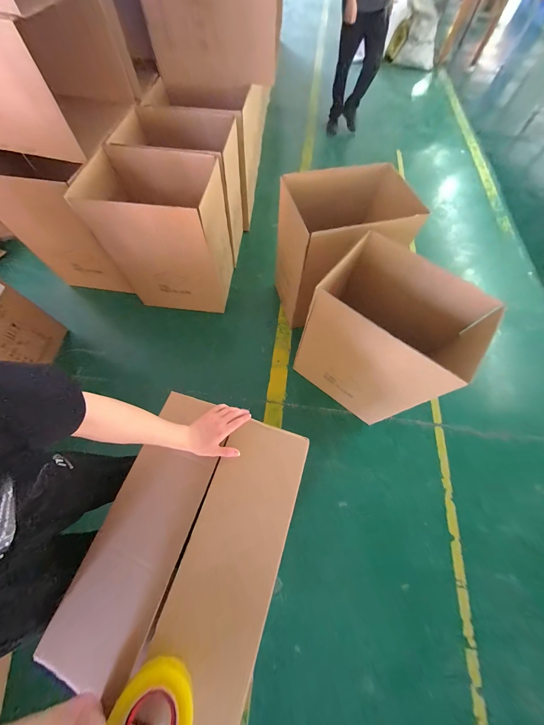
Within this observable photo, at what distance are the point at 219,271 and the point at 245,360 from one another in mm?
640

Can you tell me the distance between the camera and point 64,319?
1.571m

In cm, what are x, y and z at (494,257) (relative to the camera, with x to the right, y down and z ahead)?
(192.2, -90.4, 207.2)

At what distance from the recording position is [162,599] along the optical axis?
47.7 cm

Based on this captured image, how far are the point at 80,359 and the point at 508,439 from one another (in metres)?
2.634

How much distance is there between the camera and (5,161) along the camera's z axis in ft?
3.554

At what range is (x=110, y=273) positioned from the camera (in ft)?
4.961

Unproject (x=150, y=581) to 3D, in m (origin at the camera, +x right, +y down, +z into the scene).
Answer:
(-0.249, 0.452, 0.494)

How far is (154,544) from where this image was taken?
0.508 meters

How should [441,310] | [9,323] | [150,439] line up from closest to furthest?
[150,439] < [441,310] < [9,323]

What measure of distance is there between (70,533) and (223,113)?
200.1cm

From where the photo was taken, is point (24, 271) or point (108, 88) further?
point (24, 271)

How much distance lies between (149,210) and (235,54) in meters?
1.383

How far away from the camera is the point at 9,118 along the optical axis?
3.285 ft

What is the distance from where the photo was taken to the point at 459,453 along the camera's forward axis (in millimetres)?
1430

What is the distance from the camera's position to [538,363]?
1.639m

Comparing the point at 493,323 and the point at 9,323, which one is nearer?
the point at 493,323

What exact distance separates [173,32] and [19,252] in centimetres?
161.9

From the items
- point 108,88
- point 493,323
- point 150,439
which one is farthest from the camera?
point 108,88

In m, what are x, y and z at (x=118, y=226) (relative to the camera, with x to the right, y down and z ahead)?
(-0.717, -0.637, 1.121)

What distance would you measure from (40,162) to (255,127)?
4.143ft

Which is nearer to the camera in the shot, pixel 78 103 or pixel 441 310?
pixel 441 310

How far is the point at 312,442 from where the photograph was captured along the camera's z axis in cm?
143.6
